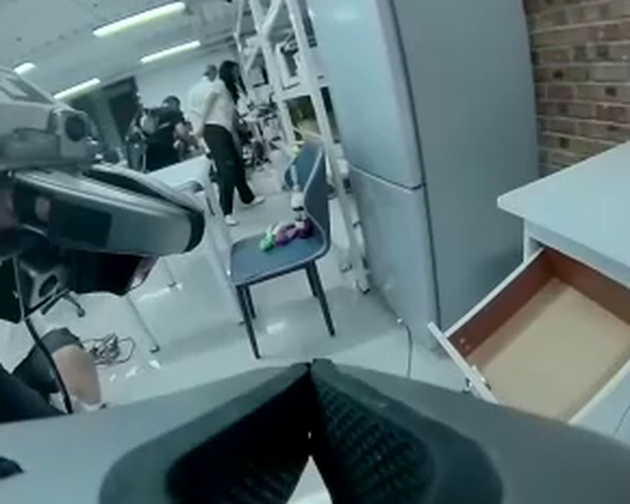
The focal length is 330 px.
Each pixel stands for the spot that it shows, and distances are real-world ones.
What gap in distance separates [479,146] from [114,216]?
100.3cm

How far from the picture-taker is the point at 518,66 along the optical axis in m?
0.83

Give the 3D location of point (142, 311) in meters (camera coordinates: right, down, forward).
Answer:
(-1.088, 0.402, 1.962)

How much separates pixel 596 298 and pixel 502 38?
77.0 cm

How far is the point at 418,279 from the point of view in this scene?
107.8 centimetres

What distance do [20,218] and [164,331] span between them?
5.862 ft

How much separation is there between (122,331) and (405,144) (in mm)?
1877

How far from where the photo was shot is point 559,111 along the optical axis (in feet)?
2.89

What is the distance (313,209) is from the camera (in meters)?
1.13

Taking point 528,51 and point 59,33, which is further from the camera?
point 59,33

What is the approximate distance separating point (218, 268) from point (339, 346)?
636 mm

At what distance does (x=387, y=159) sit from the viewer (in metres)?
0.94

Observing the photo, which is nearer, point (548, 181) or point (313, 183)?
point (548, 181)

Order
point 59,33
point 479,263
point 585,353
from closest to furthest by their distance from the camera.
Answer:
point 585,353 → point 479,263 → point 59,33

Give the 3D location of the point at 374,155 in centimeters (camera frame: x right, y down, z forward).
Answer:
(19.5, -31.0, 102.1)

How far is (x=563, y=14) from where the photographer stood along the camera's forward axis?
27.09 inches

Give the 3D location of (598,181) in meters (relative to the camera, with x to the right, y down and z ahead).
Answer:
(0.576, -0.123, 0.535)

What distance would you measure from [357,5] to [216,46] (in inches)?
150.09

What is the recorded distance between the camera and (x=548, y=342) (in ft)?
1.89

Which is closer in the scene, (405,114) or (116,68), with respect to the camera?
(405,114)

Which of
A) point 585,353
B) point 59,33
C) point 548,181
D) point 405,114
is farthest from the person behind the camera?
point 59,33

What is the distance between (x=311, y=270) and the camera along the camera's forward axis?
1.29m

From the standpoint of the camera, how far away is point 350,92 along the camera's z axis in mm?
986
